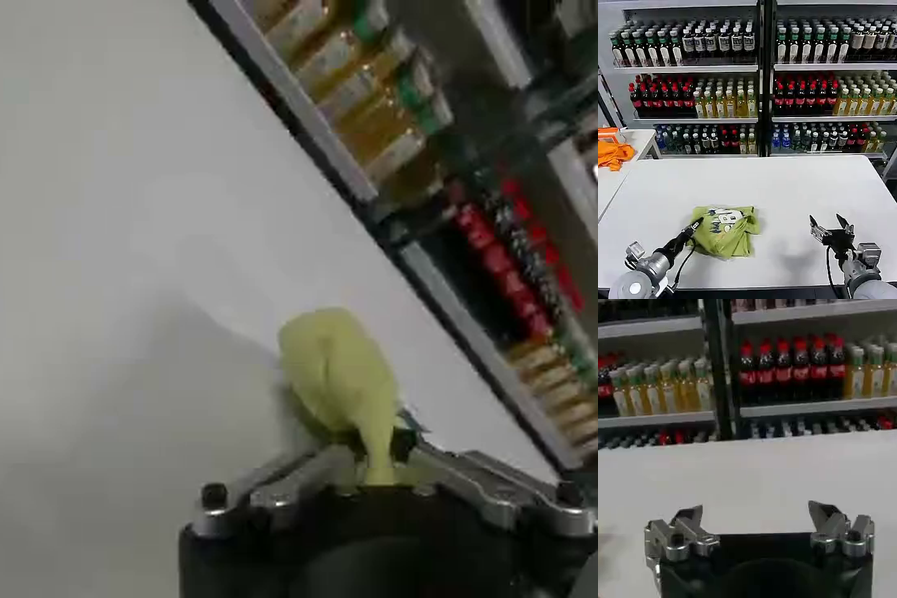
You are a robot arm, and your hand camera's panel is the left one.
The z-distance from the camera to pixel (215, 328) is 26.0 cm.
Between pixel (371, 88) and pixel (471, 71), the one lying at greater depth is pixel (471, 71).
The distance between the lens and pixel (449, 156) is 99.3 cm.
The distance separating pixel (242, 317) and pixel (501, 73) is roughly 98.1 cm.
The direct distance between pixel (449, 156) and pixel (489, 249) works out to 26.2 cm.
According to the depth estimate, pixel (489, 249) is 115.1 cm from the camera.
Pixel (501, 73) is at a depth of 103.9 cm.
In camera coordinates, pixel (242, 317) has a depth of 28.6 cm.
